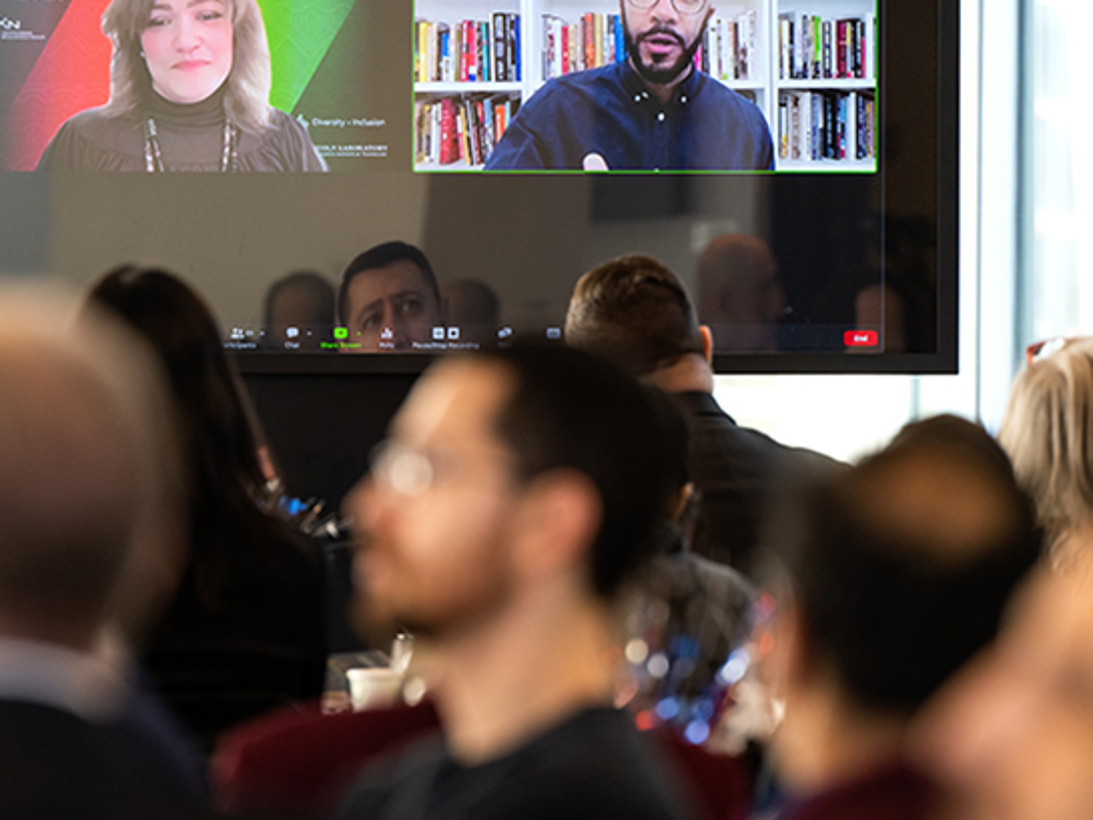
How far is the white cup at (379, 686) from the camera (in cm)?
1053.6
